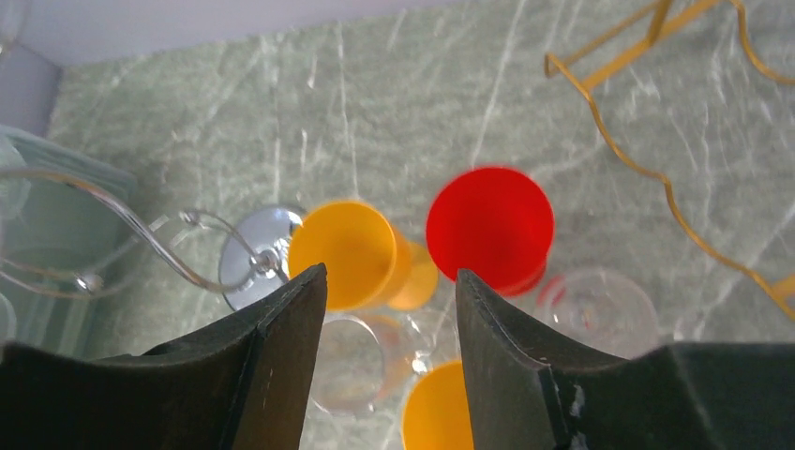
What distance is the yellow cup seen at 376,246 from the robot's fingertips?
22.0 centimetres
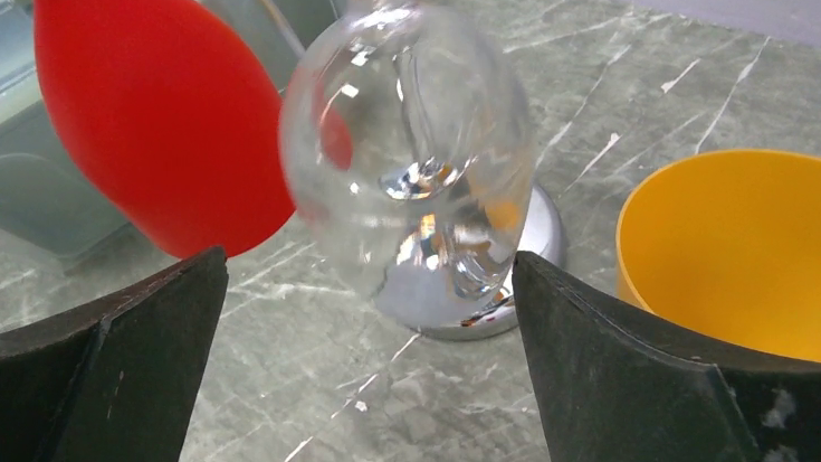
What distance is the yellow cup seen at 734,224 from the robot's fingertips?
14.4 centimetres
